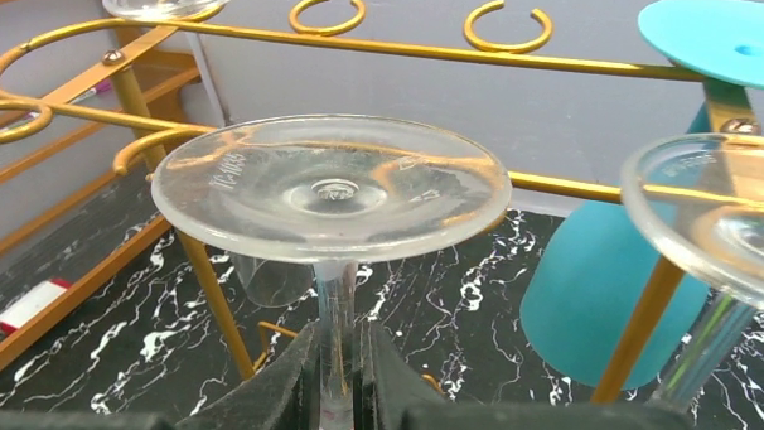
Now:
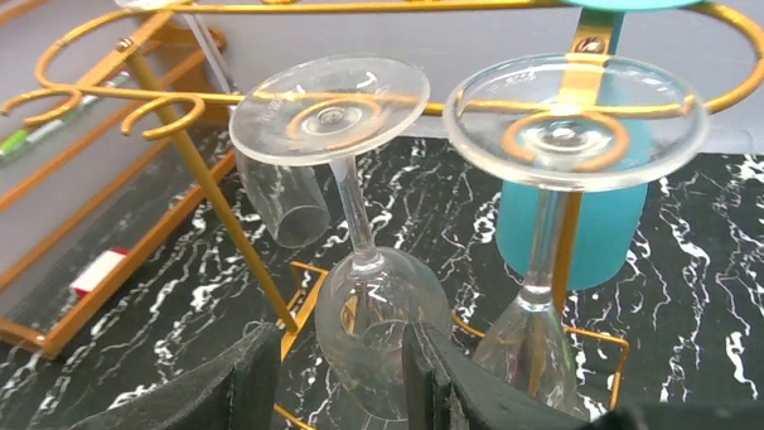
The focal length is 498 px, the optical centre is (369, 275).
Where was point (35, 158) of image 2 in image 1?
out of view
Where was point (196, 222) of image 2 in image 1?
[153, 258]
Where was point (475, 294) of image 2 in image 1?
[463, 367]
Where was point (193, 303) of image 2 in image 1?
[143, 351]
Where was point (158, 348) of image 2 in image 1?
[95, 403]
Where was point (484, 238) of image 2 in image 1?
[471, 306]
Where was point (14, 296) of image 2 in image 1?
out of view
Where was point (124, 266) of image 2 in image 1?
[63, 301]
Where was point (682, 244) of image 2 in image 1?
hidden
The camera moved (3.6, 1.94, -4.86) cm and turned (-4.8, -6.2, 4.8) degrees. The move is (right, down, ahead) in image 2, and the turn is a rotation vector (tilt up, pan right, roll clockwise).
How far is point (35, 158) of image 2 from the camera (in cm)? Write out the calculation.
Same point in image 1: out of view, so can't triangulate
Estimated depth ~ 61.1 cm
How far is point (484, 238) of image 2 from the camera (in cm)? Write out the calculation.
Same point in image 1: (471, 306)
Lens distortion: small
With the camera's turn undone = (471, 306) rotated by (4.8, 6.2, -4.8) degrees = (529, 253)
Shift in x = 529 - 484 = 45 px
Pixels from centre = 529 - 369 = 160 px
Depth = (focal length * move right - pixels from centre * move ahead) / shift = (498 * 3.6 - 160 * (-4.86)) / 45 = (1792.8 - (-777.6)) / 45 = 2570.4 / 45 = 57.1 cm
